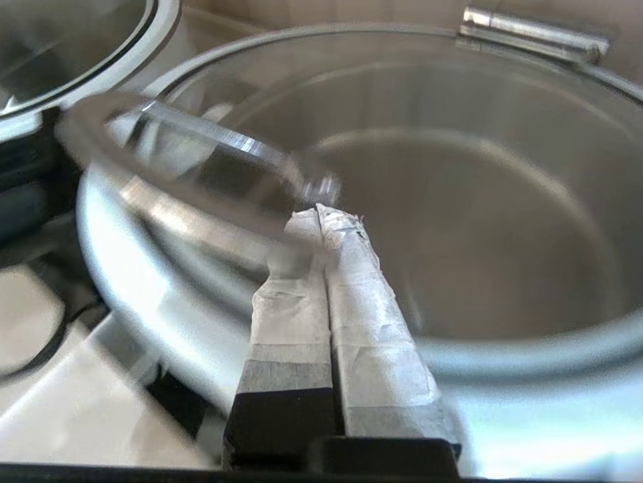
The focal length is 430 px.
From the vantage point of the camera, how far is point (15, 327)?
1.249 ft

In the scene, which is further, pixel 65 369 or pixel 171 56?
pixel 171 56

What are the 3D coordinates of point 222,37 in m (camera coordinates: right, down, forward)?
(-0.149, -0.304, 0.631)

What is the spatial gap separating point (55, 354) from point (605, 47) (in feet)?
1.671

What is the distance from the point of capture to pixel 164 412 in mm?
322

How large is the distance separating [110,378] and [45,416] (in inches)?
2.28

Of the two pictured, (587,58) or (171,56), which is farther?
(171,56)

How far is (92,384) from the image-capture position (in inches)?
13.42

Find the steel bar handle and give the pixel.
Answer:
[241,143]

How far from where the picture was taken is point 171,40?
44.3cm

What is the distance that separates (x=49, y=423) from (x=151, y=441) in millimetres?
92

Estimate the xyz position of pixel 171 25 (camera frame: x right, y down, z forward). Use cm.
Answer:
(-15.8, -22.7, 43.9)

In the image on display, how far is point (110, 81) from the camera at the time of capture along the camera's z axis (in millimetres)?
386

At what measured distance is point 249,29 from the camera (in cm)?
63.5

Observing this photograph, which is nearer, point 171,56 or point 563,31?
point 563,31

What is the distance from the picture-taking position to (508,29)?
0.365 meters

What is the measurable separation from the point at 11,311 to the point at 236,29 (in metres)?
0.494

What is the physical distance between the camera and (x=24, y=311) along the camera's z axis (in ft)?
1.278
